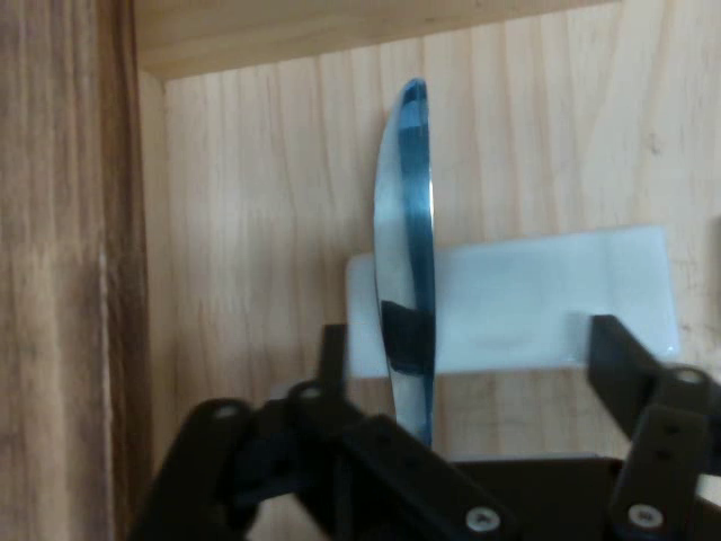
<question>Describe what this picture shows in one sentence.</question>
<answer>An open black gripper is over a wooden tray or drawer, where a shiny metal knife lies across a glossy white rectangular object.</answer>
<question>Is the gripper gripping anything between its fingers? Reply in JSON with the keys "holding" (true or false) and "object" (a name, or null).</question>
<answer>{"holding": false, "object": null}</answer>
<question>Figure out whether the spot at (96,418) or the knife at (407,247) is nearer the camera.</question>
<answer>spot at (96,418)</answer>
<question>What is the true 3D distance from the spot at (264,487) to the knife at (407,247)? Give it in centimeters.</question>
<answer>9.8</answer>
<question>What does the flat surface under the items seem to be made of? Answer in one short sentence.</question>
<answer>It seems to be made of light-coloured wood.</answer>
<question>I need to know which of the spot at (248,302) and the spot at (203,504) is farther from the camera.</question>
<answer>spot at (248,302)</answer>
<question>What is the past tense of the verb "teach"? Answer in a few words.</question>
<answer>Taught</answer>
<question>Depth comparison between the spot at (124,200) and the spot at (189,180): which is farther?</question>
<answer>spot at (189,180)</answer>
